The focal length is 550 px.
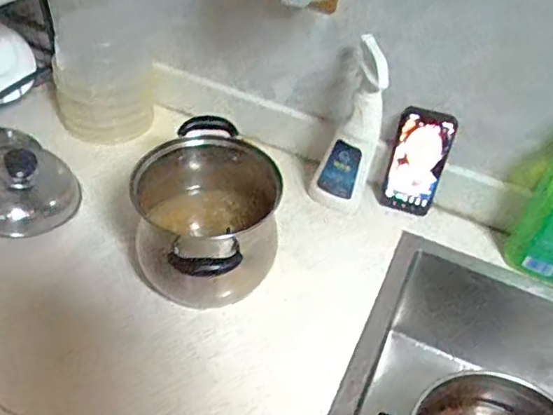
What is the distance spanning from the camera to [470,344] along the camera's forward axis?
93.6 centimetres

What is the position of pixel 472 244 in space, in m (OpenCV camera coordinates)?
(0.311, 0.058, 0.877)

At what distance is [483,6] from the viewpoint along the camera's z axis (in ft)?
2.63

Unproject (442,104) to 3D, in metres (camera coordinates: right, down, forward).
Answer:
(0.270, -0.167, 0.897)

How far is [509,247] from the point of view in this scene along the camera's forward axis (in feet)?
2.91

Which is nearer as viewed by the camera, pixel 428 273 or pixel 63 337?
pixel 63 337

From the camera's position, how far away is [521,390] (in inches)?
30.21

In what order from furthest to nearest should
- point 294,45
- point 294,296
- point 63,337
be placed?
point 294,45 > point 294,296 > point 63,337

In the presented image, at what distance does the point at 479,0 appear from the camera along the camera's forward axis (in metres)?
0.79

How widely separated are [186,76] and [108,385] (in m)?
0.54

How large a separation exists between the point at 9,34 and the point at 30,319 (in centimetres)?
53.9

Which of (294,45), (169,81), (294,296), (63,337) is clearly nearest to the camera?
(63,337)

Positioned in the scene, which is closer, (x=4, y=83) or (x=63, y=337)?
(x=63, y=337)

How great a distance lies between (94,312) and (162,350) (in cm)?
10.7

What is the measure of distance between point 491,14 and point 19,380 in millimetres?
787

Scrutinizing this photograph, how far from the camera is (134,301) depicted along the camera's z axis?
0.72m

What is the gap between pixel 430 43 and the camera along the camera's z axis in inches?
33.83

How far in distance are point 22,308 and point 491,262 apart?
0.67 meters

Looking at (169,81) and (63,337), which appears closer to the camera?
(63,337)

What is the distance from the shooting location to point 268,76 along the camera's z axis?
3.012 ft

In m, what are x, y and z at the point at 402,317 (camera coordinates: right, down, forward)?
(0.217, 0.189, 0.947)

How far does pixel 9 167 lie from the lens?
778mm

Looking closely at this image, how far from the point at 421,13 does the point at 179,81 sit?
1.372 ft
